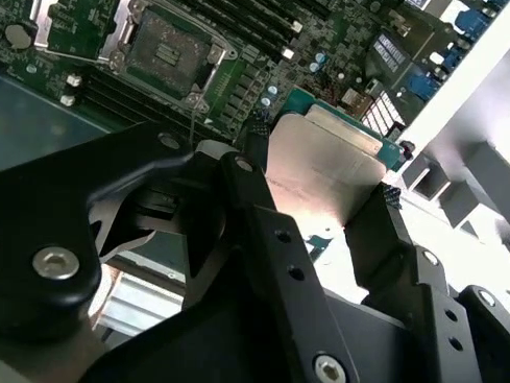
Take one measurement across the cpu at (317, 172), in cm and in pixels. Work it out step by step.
Actual span ≈ 4.1 cm
Endpoints: (268, 143), (365, 201)
Span in the image = √((365 - 268)² + (201 - 143)²) = 113 px
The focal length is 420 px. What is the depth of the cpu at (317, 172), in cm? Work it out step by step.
Distance = focal length · actual span / span in the image = 420 · 4.1 / 113 = 15.2 cm
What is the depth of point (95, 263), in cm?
6.6
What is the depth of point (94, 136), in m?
0.372
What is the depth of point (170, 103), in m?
0.376
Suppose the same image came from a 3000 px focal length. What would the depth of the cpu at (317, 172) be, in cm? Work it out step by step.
Distance = focal length · actual span / span in the image = 3000 · 4.1 / 113 = 108.8 cm
